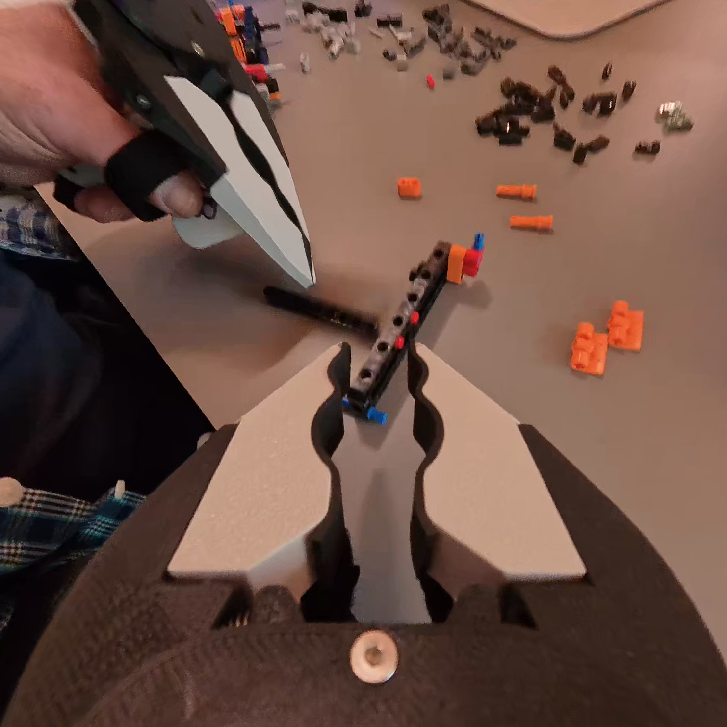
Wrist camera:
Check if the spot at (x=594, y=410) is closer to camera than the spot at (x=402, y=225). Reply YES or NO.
YES
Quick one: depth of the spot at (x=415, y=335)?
20.9 cm
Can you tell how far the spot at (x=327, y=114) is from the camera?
33.9 cm
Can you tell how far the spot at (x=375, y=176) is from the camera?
28.9 cm
